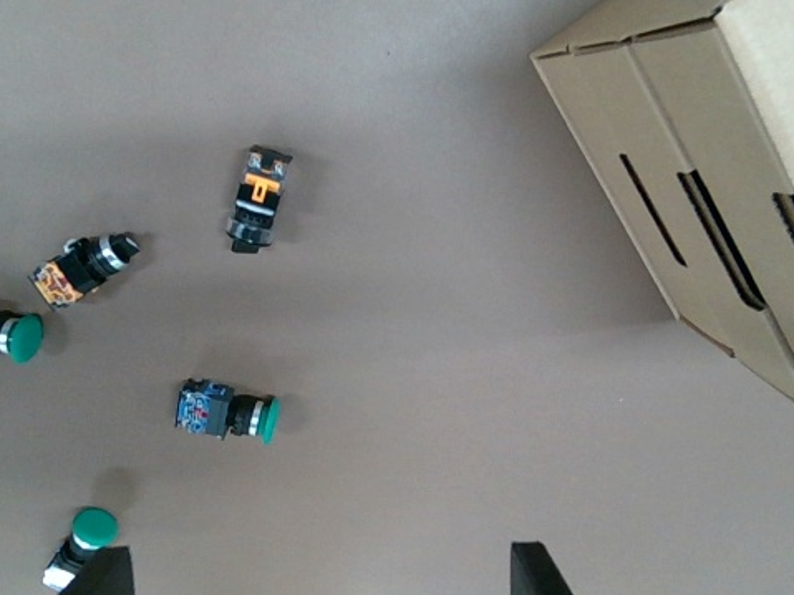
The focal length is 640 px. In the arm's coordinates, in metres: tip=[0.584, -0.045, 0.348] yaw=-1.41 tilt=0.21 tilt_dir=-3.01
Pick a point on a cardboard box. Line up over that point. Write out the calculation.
Cardboard box: at (761, 138)
Going straight down, the gripper lands at: (348, 253)
Error right in the image ≈ 0.160 m
Error up in the image ≈ 0.096 m
Image right, in the arm's axes = (cos(yaw), sin(yaw)) = (cos(-1.41), sin(-1.41)) = (0.160, -0.987)
Image up, in the arm's axes = (-sin(yaw), cos(yaw)) = (0.987, 0.160)
Move = error right × image right + error up × image up = 0.160 × (0.160, -0.987) + 0.096 × (0.987, 0.160) = (0.120, -0.143) m
Goal = tip + move = (0.584, -0.045) + (0.120, -0.143) = (0.704, -0.188) m
Distance to move = √(0.120² + (-0.143)²) = 0.187 m
Already lined up (within 0.02 m)? 0.187 ≥ 0.02, so no
